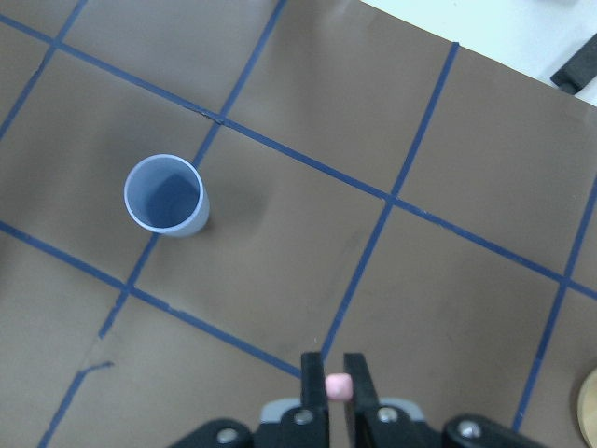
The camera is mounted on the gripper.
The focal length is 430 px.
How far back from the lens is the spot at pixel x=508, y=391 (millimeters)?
512 millimeters

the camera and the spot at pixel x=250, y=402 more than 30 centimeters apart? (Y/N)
Y

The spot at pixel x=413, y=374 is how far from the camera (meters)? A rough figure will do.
0.51 meters

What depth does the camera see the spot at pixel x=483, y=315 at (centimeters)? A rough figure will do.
53 centimeters

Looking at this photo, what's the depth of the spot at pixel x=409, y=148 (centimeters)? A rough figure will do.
56 centimeters

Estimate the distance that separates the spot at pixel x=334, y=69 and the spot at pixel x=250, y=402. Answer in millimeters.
432 millimeters

